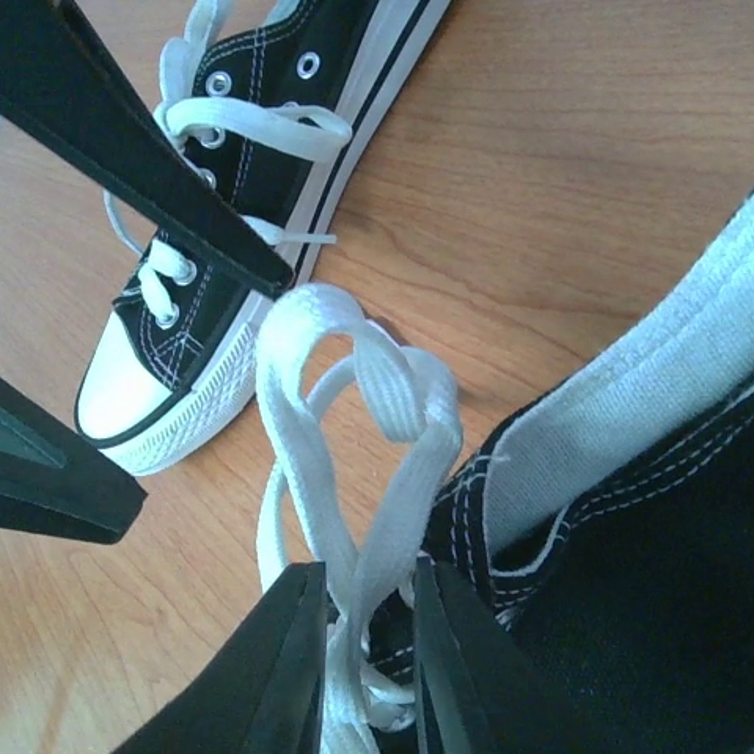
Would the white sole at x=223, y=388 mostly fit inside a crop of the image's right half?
no
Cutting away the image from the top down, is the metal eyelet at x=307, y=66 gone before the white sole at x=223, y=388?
yes
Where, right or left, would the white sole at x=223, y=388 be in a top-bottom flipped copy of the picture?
left
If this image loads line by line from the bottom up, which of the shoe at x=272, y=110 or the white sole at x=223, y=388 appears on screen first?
the white sole
